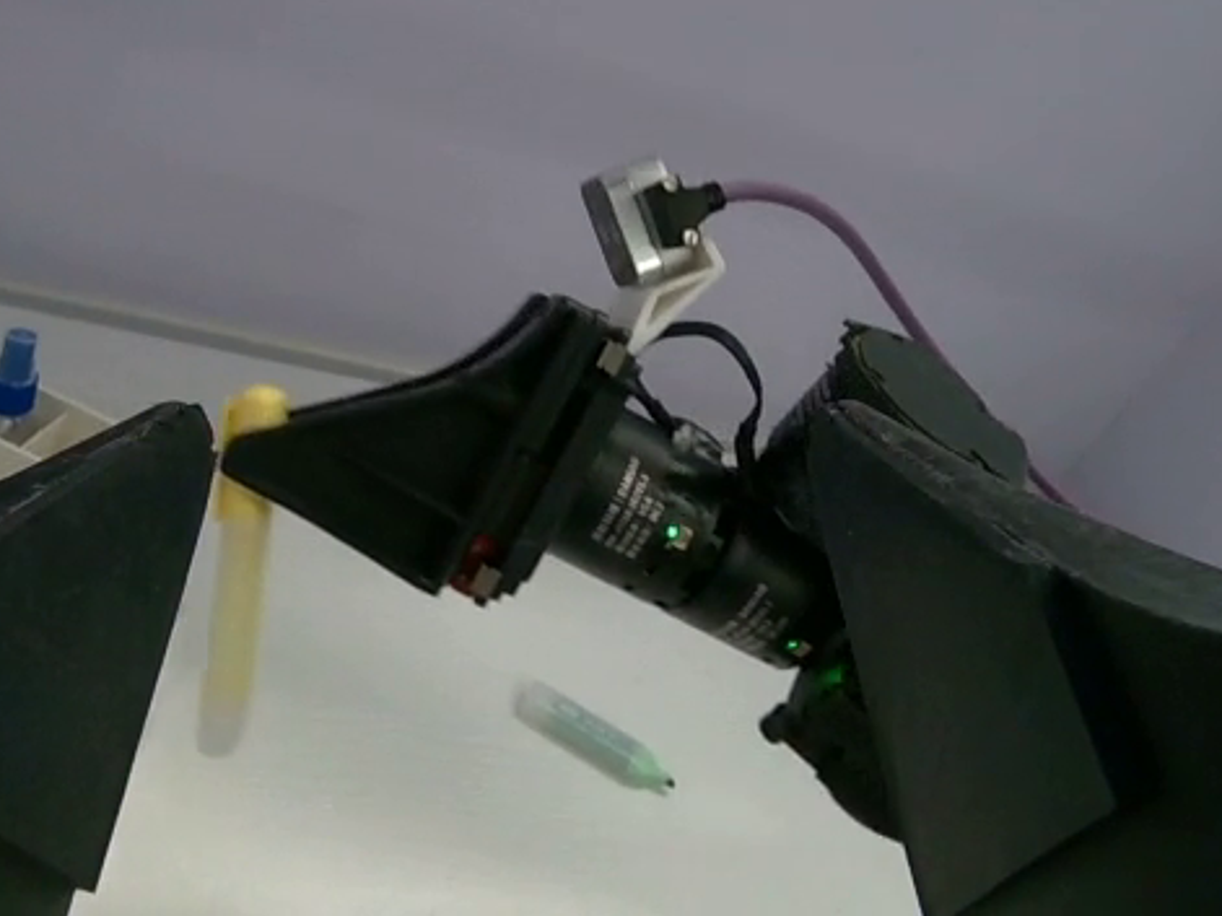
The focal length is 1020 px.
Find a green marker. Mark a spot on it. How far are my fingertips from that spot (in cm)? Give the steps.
Where the fingertips would meet: pixel (507, 421), depth ≈ 14.9 cm
Green marker: pixel (592, 733), depth ≈ 60.6 cm
Forward = object depth - fingertip depth = 60.6 - 14.9 = 45.7 cm
Right of the fingertips ≈ 3.3 cm
Down from the fingertips ≈ 23.7 cm
Straight-line distance = sqrt(forward^2 + right^2 + down^2) = sqrt(45.7^2 + 3.3^2 + 23.7^2) = 51.6 cm
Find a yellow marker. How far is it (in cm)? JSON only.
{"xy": [234, 582], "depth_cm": 32.6}
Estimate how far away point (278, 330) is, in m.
0.824
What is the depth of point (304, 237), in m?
0.779
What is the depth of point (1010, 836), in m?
0.088
